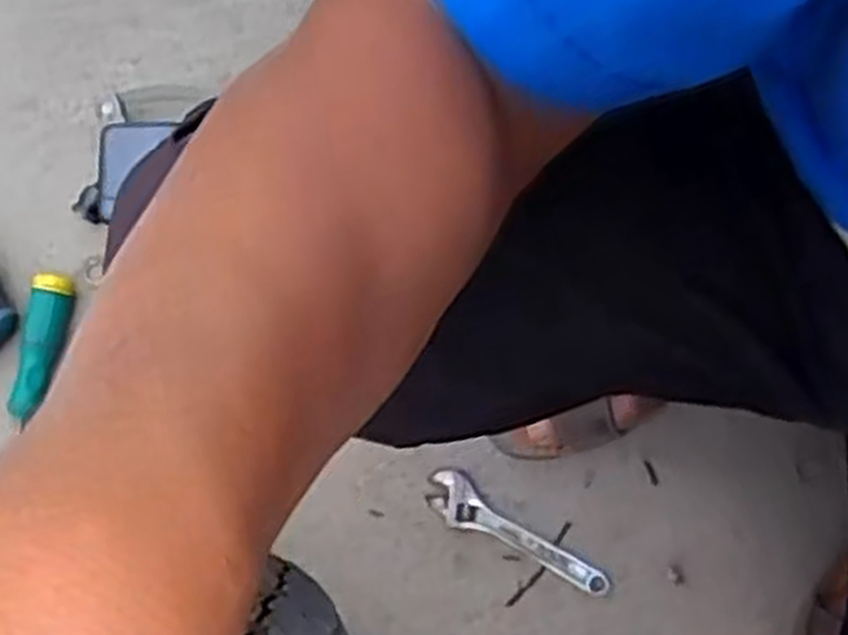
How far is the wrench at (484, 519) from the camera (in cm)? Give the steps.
Opposite edges: (430, 473), (601, 596)
True span across the view ≈ 14.8 cm
Span in the image = sqrt((601 - 430)^2 + (596 - 473)^2) = 211 px
Focal length ≈ 1030 px
Distance = focal length * true span / span in the image = 1030 * 14.8 / 211 = 72.2 cm
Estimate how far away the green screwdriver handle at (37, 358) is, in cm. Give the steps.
Opposite edges: (59, 272), (20, 427)
True span across the view ≈ 11.4 cm
Span in the image = sqrt((59 - 20)^2 + (427 - 272)^2) = 160 px
Distance = focal length * true span / span in the image = 1030 * 11.4 / 160 = 73.4 cm
